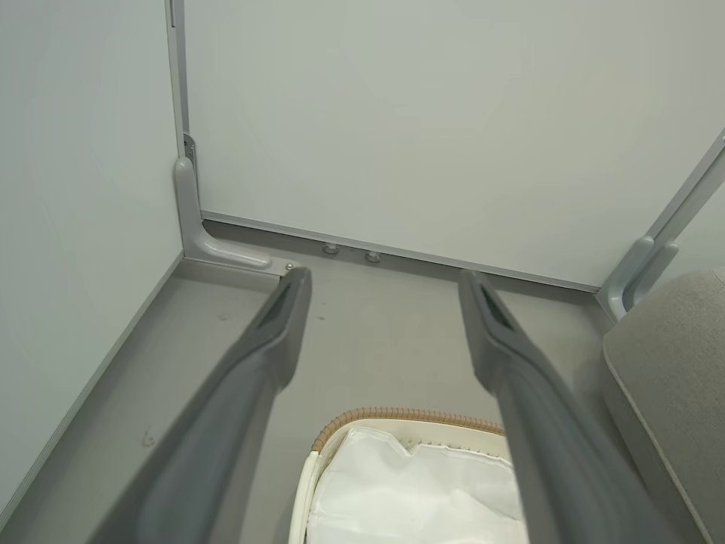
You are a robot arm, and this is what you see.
**What's the z-distance of the point at (519, 245) from the camera? Tell me briefly.**
In camera coordinates, the point at (519, 245) has a depth of 31.1 in.

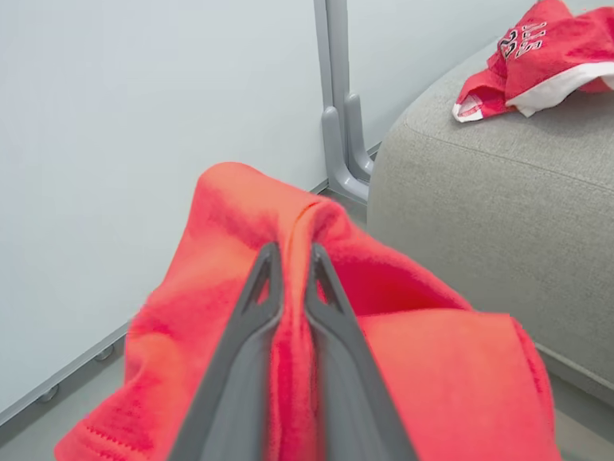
**What's the z-distance of the point at (539, 322) from the camera? Tell me briefly.**
In camera coordinates, the point at (539, 322) has a depth of 18.2 in.

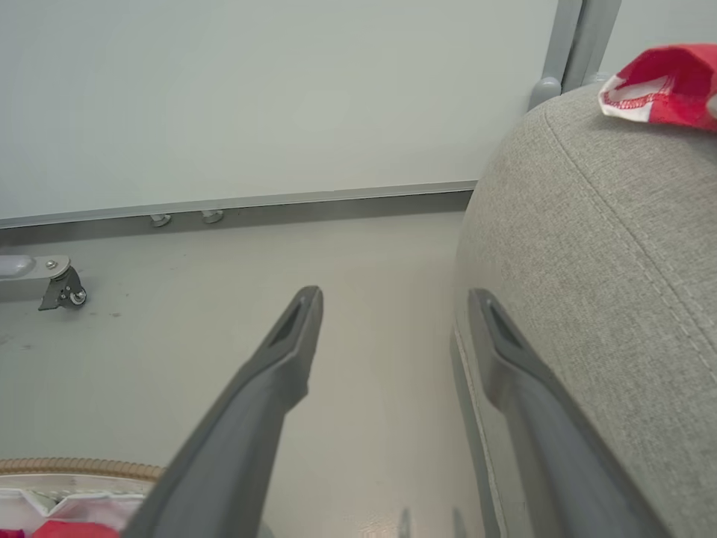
**What's the z-distance of the point at (657, 72) from the camera? Tell me briefly.**
In camera coordinates, the point at (657, 72) has a depth of 6.9 in.

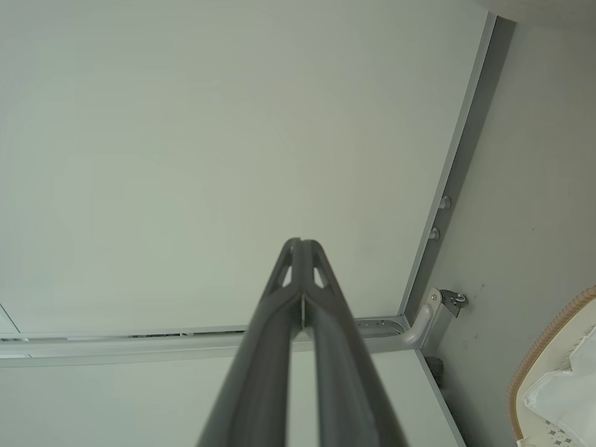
**What's the z-distance of the point at (588, 236) from the camera? Tell me briefly.**
In camera coordinates, the point at (588, 236) has a depth of 18.2 in.

